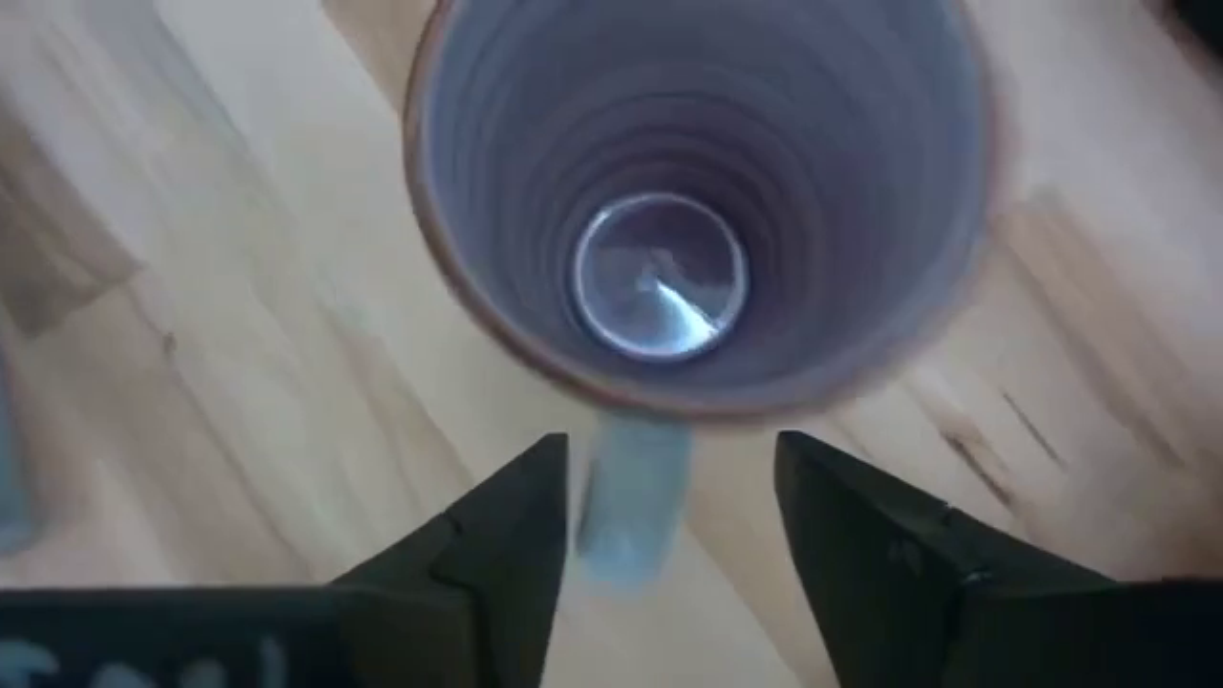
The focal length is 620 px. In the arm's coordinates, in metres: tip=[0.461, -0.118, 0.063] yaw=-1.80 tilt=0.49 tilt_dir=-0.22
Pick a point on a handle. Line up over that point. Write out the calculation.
Handle: at (631, 494)
Spot straight below the gripper: (650, 444)
Error right in the image: about -0.006 m
Error up in the image: about -0.014 m
Image right, in the arm's axes = (cos(yaw), sin(yaw)) = (cos(-1.80), sin(-1.80)) = (-0.227, -0.974)
Image up, in the arm's axes = (-sin(yaw), cos(yaw)) = (0.974, -0.227)
Move = error right * image right + error up * image up = -0.006 * (-0.227, -0.974) + (-0.014) * (0.974, -0.227) = (-0.012, 0.009) m
Target = tip + move = (0.461, -0.118) + (-0.012, 0.009) = (0.449, -0.109) m
Distance to move = sqrt((-0.012)^2 + 0.009^2) = 0.015 m
Lined up before the move (within 0.02 m)? 0.015 < 0.02, so yes
